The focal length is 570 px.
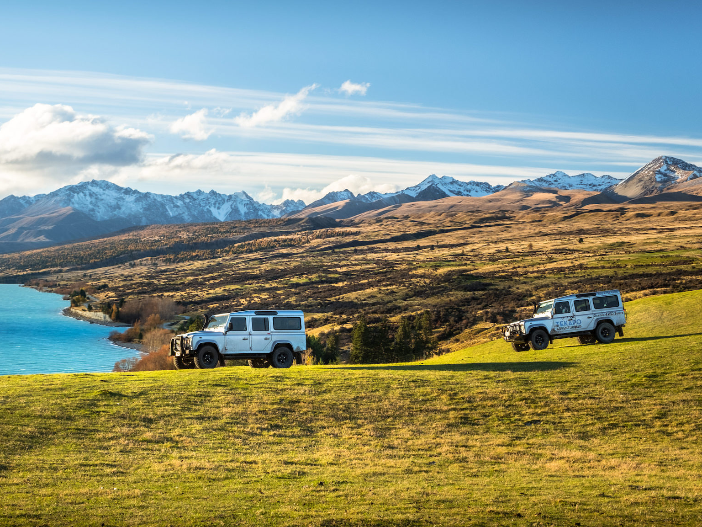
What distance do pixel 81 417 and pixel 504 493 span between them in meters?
12.6

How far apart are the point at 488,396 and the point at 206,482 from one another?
36.3ft

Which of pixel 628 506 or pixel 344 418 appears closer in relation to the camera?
pixel 628 506

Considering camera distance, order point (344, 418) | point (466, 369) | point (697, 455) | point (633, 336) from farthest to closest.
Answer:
1. point (633, 336)
2. point (466, 369)
3. point (344, 418)
4. point (697, 455)

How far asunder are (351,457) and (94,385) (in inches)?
434

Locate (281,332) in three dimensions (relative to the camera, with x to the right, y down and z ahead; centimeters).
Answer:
(-317, 316, 2576)

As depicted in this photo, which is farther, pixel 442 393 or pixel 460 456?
pixel 442 393

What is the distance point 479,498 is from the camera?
11.8m

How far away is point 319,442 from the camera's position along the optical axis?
1662cm

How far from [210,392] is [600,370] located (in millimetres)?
15204

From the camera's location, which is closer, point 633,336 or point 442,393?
point 442,393

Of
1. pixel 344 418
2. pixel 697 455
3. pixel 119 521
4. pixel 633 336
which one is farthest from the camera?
pixel 633 336

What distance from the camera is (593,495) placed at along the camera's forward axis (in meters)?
12.0

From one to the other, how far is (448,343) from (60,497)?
211 feet

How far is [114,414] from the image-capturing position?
17.7 meters

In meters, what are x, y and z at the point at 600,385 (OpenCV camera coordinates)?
(9.19, 4.50, 20.98)

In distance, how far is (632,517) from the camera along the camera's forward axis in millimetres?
10610

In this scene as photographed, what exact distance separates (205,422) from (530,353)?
57.3 feet

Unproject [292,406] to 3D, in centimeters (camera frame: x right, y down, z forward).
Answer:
(-200, 490, 1931)

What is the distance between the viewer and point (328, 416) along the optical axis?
61.0 feet

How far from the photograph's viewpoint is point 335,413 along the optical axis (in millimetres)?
18850

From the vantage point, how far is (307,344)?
67.2 meters

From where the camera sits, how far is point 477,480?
13.5m
